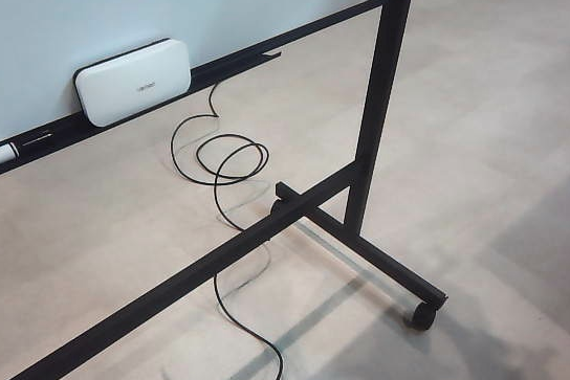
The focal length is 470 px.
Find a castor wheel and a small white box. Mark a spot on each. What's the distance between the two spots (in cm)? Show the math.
Castor wheel: at (423, 315), depth ≈ 106.7 cm
Small white box: at (130, 82), depth ≈ 49.7 cm
Difference across the image ≈ 62.6 cm
Depth difference = 106.7 − 49.7 = 57.0 cm
Straight-line distance = √(difference across the image² + depth difference²) = √(62.6² + 57.0²) = 84.7 cm
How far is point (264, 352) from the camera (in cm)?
106.7
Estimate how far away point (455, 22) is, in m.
2.283
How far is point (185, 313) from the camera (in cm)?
114.8
